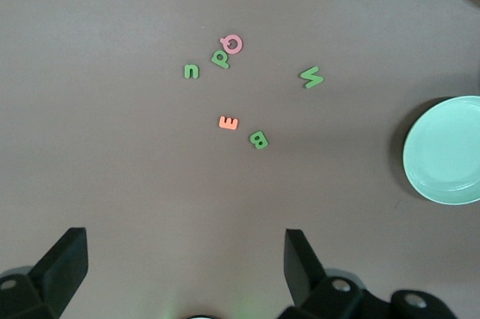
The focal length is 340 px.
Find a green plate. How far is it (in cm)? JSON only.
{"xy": [445, 151], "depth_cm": 60.2}
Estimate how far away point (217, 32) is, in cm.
58.1
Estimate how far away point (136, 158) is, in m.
0.636
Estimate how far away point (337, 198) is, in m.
0.634
